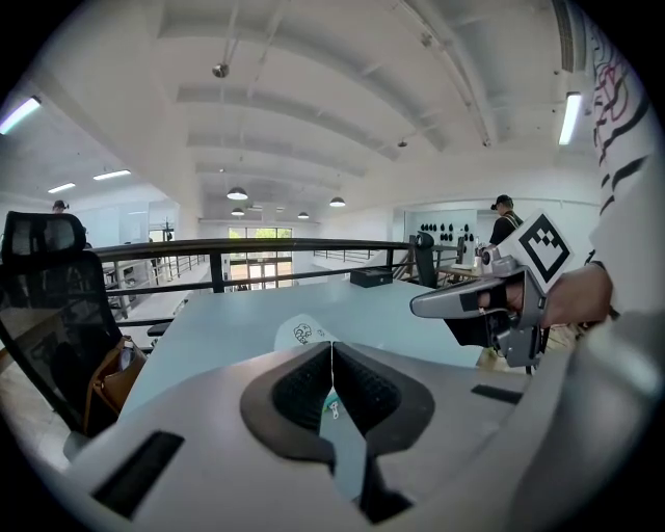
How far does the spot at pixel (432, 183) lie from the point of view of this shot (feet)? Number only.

12.7

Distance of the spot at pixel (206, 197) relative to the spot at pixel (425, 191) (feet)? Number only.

25.0

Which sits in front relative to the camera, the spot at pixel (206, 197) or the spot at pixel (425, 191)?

spot at pixel (425, 191)

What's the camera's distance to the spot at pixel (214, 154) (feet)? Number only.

10.4

